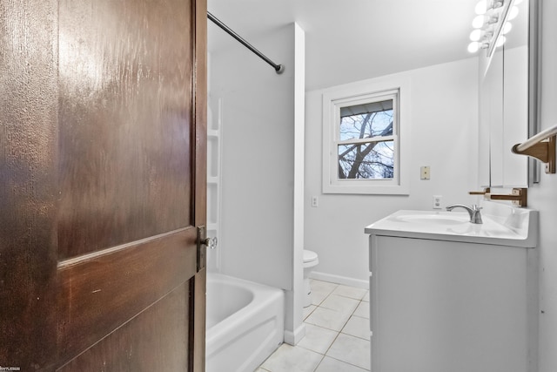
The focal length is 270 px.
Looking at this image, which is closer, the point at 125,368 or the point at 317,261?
the point at 125,368

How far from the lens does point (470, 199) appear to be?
2.21 metres

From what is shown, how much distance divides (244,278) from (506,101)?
72.7 inches

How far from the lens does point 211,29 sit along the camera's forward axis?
184 cm

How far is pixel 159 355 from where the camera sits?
659 millimetres

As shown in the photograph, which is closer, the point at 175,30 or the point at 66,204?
the point at 66,204

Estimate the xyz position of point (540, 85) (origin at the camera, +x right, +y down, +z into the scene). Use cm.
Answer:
(92, -35, 93)

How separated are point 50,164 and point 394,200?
2.53m

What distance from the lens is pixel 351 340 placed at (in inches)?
69.1

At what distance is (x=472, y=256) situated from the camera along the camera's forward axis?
1.04 meters

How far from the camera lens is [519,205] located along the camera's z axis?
3.65 feet

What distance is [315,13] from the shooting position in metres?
1.68

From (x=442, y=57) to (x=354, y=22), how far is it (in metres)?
0.96

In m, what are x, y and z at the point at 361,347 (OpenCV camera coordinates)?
(0.52, 1.01, 1.68)

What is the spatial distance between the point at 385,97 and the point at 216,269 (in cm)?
221

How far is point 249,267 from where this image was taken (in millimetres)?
1907

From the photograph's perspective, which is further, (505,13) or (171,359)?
(505,13)

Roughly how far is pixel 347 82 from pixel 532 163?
200 centimetres

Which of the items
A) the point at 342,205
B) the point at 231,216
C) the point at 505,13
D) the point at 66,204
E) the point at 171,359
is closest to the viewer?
the point at 66,204

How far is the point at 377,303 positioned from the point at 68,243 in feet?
3.87

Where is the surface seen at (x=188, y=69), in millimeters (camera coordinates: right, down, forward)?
(-262, -340, 776)

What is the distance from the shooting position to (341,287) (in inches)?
106

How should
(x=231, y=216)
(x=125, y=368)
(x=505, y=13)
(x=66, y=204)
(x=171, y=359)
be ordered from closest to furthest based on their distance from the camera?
(x=66, y=204)
(x=125, y=368)
(x=171, y=359)
(x=505, y=13)
(x=231, y=216)
